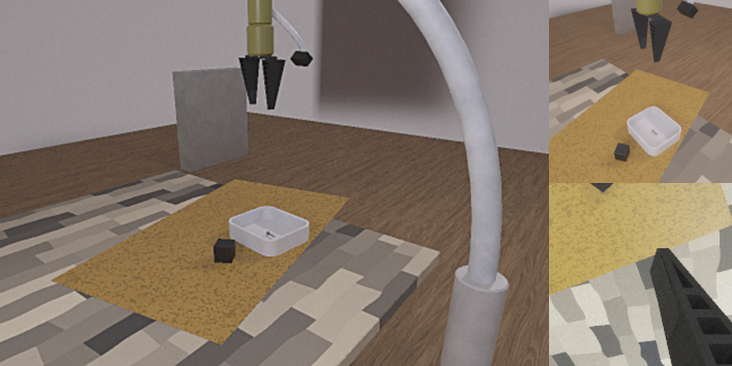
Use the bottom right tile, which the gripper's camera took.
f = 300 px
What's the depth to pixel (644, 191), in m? 0.468 m.
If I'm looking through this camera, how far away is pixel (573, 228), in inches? 19.6 in.
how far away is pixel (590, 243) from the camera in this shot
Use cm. 53.2 cm.
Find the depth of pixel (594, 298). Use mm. 659 mm.
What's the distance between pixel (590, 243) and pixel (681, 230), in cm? 15.8 cm.
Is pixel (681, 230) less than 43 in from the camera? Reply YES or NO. YES.
